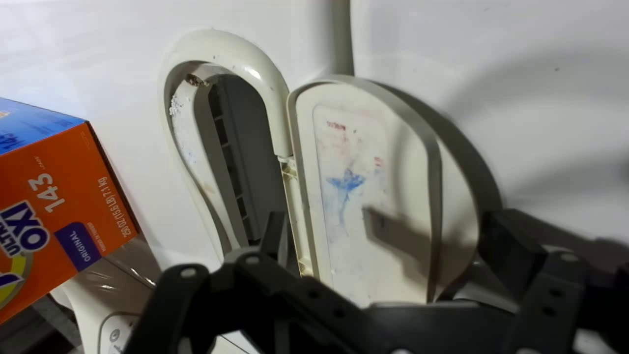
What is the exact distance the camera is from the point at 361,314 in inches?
3.31

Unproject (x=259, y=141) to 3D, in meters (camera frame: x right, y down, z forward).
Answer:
(-0.043, -0.028, 0.272)

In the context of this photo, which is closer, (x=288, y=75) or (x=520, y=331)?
(x=520, y=331)

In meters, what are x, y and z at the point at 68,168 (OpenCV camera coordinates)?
(-0.269, -0.011, 0.392)

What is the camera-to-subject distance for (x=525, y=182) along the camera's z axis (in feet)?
0.524

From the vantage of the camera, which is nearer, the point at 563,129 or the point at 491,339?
the point at 491,339

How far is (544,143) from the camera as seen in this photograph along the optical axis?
0.485ft

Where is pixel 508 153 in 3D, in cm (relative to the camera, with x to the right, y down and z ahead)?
(8.4, -1.1, 15.8)

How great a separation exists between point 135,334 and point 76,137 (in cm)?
38.6

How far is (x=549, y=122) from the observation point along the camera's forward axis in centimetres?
14.4

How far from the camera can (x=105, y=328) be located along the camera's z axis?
0.575 meters

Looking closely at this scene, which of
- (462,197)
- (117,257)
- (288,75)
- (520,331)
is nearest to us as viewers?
(520,331)

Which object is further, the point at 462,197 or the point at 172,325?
the point at 462,197

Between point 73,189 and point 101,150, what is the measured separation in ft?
0.171

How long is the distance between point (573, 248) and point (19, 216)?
45.9 centimetres

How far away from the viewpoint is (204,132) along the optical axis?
0.944 ft

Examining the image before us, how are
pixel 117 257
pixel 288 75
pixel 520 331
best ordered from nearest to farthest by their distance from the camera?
pixel 520 331
pixel 288 75
pixel 117 257

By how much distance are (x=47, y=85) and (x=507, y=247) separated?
49.0cm

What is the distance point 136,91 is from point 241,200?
5.15 inches

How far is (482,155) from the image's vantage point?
165mm

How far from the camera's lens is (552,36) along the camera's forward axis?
0.132 metres

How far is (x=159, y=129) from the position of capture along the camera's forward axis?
12.50 inches

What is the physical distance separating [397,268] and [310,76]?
0.121 m
